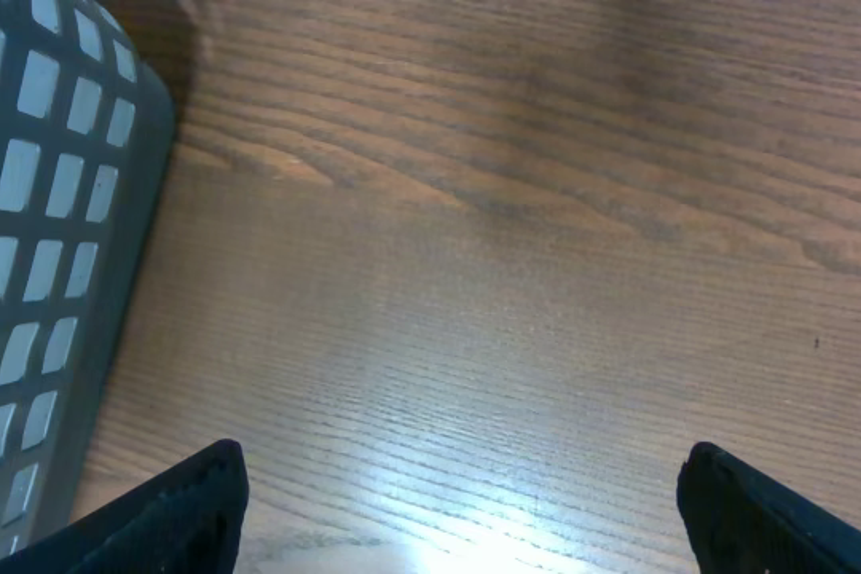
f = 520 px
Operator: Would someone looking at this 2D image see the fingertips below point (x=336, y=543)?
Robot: no
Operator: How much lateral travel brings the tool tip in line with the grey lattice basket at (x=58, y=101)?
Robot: 155 millimeters left
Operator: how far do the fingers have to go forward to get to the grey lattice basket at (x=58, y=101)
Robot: ~139 millimeters
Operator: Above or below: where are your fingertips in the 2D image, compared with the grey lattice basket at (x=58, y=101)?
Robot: below
